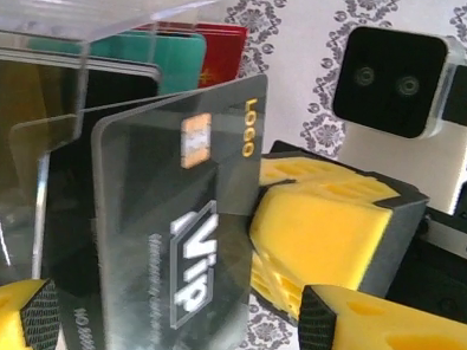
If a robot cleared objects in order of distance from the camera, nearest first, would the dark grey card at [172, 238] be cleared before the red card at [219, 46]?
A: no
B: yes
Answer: B
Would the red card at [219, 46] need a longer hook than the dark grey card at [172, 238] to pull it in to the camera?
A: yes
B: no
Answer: A
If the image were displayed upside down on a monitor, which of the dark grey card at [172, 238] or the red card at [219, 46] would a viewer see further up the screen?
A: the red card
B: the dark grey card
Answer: B
